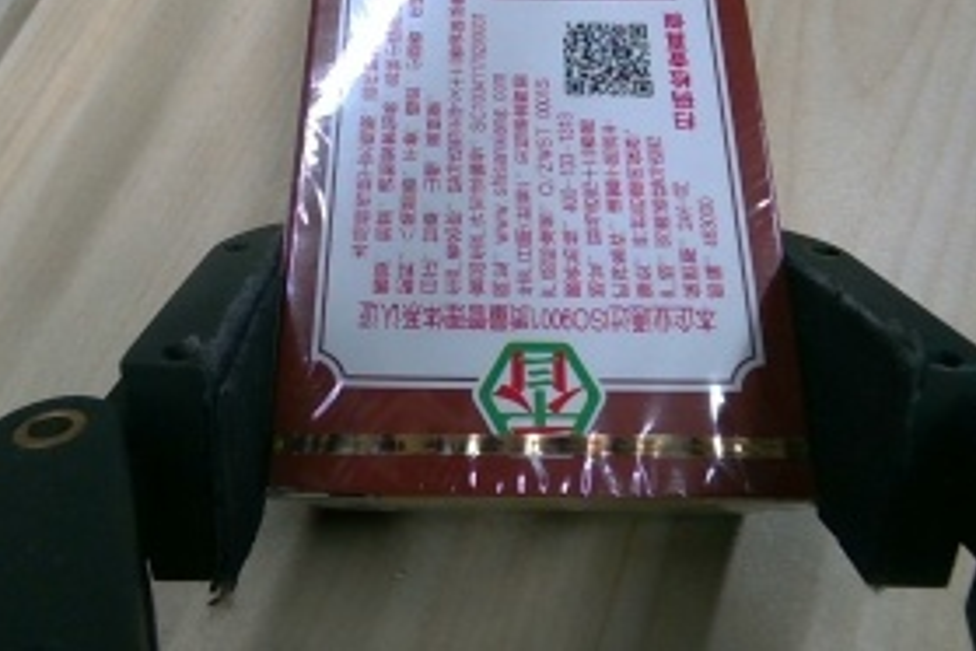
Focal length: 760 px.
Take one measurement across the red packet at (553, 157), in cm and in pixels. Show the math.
Physical span ≈ 5.1 cm
Endpoints: (299, 157), (764, 157)
Apparent span = 764 - 299 = 465 px
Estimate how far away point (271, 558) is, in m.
0.10
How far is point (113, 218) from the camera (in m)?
0.12
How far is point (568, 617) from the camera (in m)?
0.10
